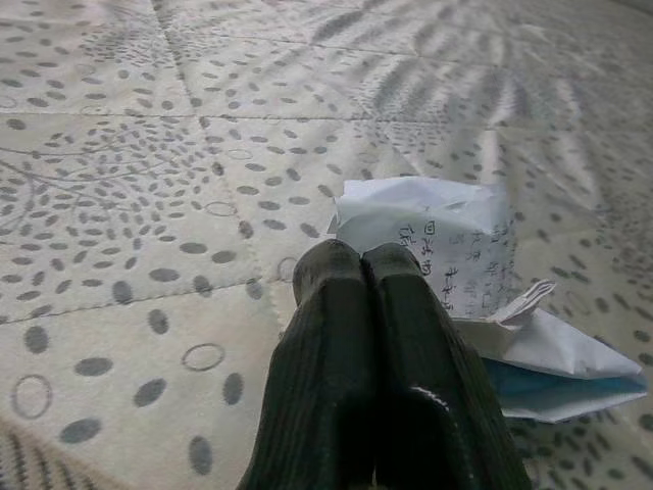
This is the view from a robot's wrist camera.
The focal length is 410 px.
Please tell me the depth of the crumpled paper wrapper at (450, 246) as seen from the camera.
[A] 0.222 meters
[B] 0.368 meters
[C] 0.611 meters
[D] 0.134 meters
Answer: D
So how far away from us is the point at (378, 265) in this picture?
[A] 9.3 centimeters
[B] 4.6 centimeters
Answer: A
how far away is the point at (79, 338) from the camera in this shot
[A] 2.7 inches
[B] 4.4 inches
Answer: B
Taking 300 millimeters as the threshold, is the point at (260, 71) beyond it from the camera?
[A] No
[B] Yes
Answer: A
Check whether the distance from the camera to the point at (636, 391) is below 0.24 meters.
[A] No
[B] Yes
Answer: B
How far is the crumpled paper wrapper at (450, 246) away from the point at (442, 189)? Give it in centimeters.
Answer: 1.9 centimeters
